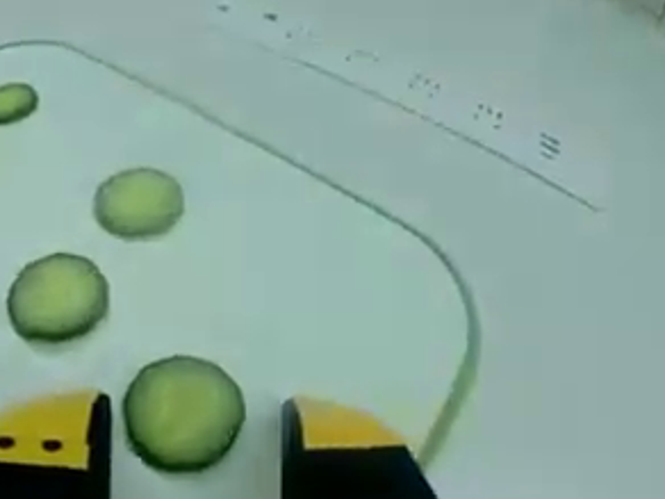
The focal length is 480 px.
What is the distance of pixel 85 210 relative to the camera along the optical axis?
0.157 meters

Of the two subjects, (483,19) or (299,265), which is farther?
(483,19)

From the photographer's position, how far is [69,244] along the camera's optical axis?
5.78 inches

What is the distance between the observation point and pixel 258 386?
0.445 ft

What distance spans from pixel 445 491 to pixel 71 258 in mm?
141

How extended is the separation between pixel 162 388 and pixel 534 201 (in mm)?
190

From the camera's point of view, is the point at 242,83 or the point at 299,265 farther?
the point at 242,83

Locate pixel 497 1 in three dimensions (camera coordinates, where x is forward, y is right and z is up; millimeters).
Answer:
(430, 185, 239)

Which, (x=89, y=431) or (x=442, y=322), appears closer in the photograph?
(x=89, y=431)

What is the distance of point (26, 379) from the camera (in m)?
0.115

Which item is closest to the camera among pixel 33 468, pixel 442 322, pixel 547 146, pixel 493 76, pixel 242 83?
pixel 33 468

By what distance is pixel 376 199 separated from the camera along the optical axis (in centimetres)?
20.1

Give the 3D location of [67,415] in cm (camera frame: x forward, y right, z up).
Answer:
(9.1, -5.5, -4.0)

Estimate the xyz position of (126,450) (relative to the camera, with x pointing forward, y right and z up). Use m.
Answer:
(0.114, -0.051, -0.056)

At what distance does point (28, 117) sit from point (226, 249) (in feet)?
0.384

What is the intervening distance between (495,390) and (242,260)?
100 millimetres

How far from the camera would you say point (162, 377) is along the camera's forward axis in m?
0.126

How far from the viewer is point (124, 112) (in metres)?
0.195

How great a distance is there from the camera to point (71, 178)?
16.4 cm

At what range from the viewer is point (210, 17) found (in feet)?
0.922

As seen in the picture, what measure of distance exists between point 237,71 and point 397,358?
17.4 centimetres

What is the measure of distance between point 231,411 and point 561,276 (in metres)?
0.152

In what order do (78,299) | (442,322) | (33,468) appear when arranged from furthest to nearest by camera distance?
(442,322) → (78,299) → (33,468)
